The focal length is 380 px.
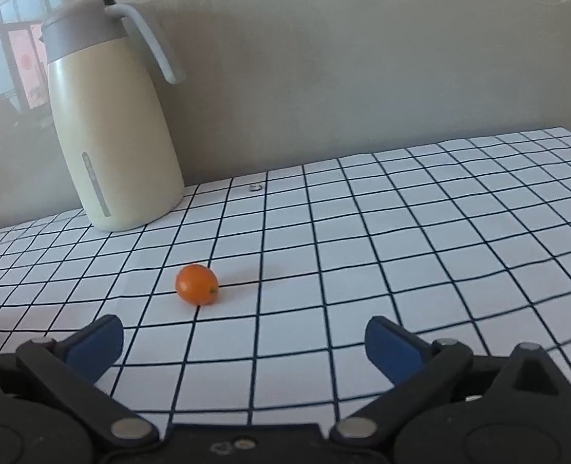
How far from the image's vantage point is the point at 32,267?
382 mm

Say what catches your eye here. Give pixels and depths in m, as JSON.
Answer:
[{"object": "checked table", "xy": [460, 239], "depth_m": 0.296}]

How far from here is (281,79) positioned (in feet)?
1.50

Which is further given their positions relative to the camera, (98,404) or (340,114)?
(340,114)

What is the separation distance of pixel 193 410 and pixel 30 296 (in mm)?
252

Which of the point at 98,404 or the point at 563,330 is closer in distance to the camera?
the point at 98,404

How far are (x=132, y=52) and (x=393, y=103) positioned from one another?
1.085 feet

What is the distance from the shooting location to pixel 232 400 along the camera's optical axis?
0.20 m

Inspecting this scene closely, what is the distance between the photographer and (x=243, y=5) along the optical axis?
1.350 ft

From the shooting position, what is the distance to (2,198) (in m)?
0.52

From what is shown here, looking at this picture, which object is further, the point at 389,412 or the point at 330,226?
the point at 330,226

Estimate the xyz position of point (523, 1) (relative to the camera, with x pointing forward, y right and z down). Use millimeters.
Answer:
(394, 352, -322)

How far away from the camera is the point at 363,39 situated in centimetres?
43.3

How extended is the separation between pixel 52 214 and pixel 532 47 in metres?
0.79

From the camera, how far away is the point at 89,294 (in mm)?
319

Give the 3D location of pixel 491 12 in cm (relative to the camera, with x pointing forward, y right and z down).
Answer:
(40.7, 29.2, -29.6)

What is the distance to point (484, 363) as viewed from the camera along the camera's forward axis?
0.08 metres

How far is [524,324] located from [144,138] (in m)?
0.40
